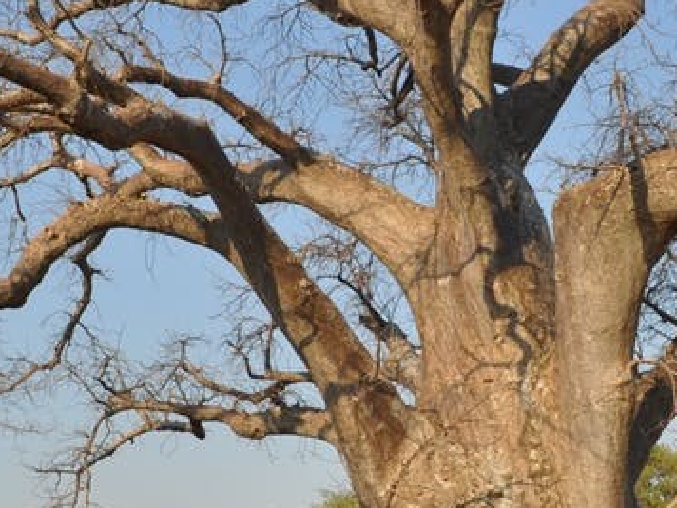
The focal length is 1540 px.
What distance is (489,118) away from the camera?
8063mm

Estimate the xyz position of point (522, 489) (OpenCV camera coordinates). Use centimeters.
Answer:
(89, 114, 734)

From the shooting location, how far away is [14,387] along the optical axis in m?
9.01

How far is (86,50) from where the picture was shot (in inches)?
258

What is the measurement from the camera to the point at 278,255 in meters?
7.91

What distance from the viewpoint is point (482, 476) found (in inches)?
291

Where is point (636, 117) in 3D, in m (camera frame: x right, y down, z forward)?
(1.56, -0.72, 8.00)

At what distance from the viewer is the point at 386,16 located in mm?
7745

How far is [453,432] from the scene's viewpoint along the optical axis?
24.7 ft

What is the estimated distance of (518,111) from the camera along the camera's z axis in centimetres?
824

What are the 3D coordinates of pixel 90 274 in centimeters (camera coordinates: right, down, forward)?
(-144, 13, 903)

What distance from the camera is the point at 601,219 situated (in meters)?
7.44

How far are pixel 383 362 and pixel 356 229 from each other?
0.80 meters

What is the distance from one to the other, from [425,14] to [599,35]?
5.39ft

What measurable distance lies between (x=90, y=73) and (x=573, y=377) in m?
2.69

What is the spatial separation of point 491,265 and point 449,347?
0.46 m

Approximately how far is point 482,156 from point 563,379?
121cm

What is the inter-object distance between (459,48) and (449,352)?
66.3 inches
